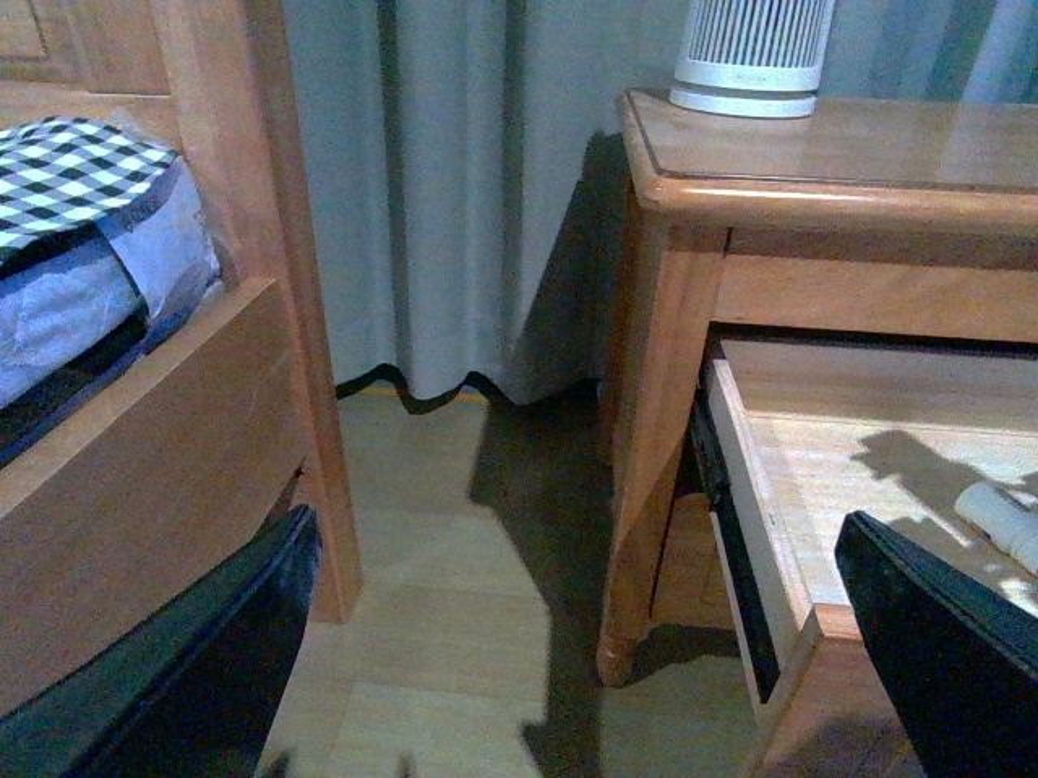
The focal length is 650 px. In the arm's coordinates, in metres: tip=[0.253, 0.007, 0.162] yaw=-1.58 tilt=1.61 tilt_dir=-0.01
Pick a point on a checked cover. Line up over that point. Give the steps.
Checked cover: at (70, 170)
Where the gripper would land: below the image
Offset right in the image ≈ -0.266 m
Offset up in the image ≈ 0.307 m
Image right, in the arm's axes = (cos(yaw), sin(yaw)) = (cos(-1.58), sin(-1.58)) = (-0.009, -1.000)
Image up, in the arm's axes = (-sin(yaw), cos(yaw)) = (1.000, -0.009)
Move = offset right * image right + offset up * image up = -0.266 * (-0.009, -1.000) + 0.307 * (1.000, -0.009) = (0.309, 0.263) m
New position = tip + move = (0.253, 0.007) + (0.309, 0.263) = (0.562, 0.270) m
Distance to move = sqrt(0.309^2 + 0.263^2) = 0.406 m
Lined up already (within 0.02 m)? 0.406 >= 0.02, so no
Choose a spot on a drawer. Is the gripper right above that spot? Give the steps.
Drawer: at (813, 430)
Where the gripper would land: below the image
Offset right in the image ≈ 0.166 m
Offset up in the image ≈ 0.242 m
Image right, in the arm's axes = (cos(yaw), sin(yaw)) = (cos(-1.58), sin(-1.58)) = (-0.009, -1.000)
Image up, in the arm's axes = (-sin(yaw), cos(yaw)) = (1.000, -0.009)
Move = offset right * image right + offset up * image up = 0.166 * (-0.009, -1.000) + 0.242 * (1.000, -0.009) = (0.241, -0.168) m
New position = tip + move = (0.253, 0.007) + (0.241, -0.168) = (0.494, -0.161) m
Distance to move = sqrt(0.241^2 + (-0.168)^2) = 0.294 m
Lined up (within 0.02 m)? 0.294 >= 0.02, so no
